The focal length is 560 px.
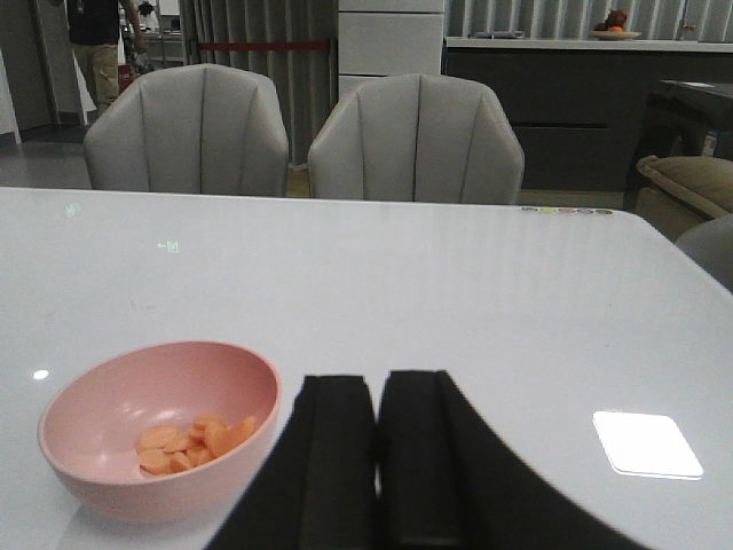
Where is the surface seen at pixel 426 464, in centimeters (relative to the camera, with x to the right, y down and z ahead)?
(1.0, 3.1, 8.7)

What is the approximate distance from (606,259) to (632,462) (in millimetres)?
367

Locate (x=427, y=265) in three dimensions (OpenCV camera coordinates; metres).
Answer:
(0.077, 0.004, 0.674)

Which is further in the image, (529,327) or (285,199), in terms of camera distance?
(285,199)

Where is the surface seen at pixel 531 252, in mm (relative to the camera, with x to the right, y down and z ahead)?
(213, -12, 712)

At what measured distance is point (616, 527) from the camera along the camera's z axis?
1.065 feet

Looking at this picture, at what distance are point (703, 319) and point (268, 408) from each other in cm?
44.5

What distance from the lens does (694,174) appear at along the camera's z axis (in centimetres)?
132.2

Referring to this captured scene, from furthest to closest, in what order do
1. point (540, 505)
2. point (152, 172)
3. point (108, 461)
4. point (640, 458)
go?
point (152, 172), point (640, 458), point (108, 461), point (540, 505)

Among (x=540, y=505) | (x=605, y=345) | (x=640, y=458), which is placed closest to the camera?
(x=540, y=505)

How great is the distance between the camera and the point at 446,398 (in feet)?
0.34

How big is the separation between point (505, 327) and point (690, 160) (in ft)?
3.67

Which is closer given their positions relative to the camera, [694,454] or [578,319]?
[694,454]

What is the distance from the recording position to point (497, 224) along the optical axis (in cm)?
81.2

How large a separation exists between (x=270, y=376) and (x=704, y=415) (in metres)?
0.32

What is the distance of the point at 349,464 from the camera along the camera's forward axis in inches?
3.31

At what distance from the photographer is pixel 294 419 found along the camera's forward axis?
96 millimetres

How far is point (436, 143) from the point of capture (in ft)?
4.06

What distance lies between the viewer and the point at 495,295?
1.974ft

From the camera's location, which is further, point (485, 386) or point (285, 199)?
point (285, 199)

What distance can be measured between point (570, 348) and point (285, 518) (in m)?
0.48

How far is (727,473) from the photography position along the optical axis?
14.46 inches

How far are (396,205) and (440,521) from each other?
824 mm
